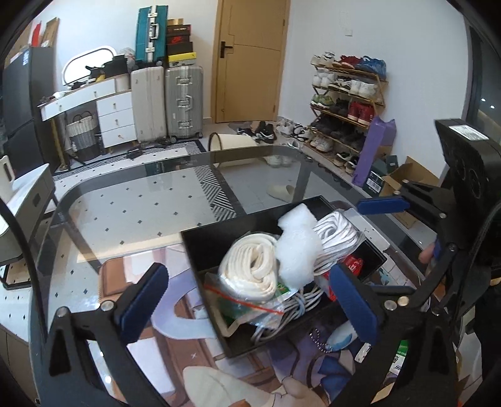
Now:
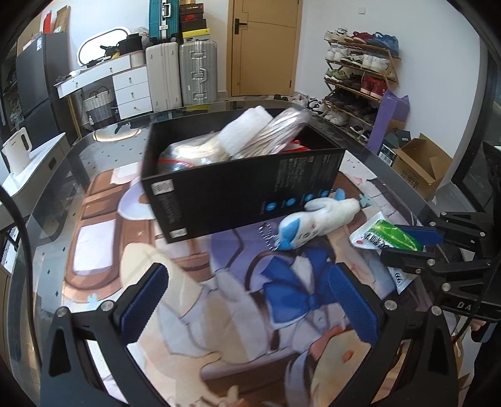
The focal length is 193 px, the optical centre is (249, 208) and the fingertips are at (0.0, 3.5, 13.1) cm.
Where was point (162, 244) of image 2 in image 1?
[224, 365]
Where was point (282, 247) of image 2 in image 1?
[333, 350]
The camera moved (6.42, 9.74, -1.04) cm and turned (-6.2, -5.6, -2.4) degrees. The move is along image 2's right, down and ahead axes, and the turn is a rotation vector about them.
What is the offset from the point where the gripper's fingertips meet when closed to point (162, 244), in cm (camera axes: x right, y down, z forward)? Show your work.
In image 1: (224, 365)
Lens distortion: too large to triangulate
Estimated depth ≈ 16.1 cm
Right of the camera ≈ -8.0 cm
Down from the camera ≈ 3.3 cm
From the fingertips = (right, down, depth) - fingertips = (-8.0, 3.3, 16.1) - (0.0, 3.5, 13.1) = (-8.0, -0.2, 3.0) cm
Would the fingertips close on that exact spot? no
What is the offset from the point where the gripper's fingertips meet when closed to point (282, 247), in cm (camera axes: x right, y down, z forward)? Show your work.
In image 1: (333, 350)
Lens distortion: too large to triangulate
Estimated depth ≈ 15.5 cm
Right of the camera ≈ 2.7 cm
Down from the camera ≈ 3.3 cm
From the fingertips = (right, down, depth) - fingertips = (2.7, 3.3, 15.5) - (0.0, 3.5, 13.1) = (2.7, -0.2, 2.4) cm
Would the fingertips close on that exact spot? no
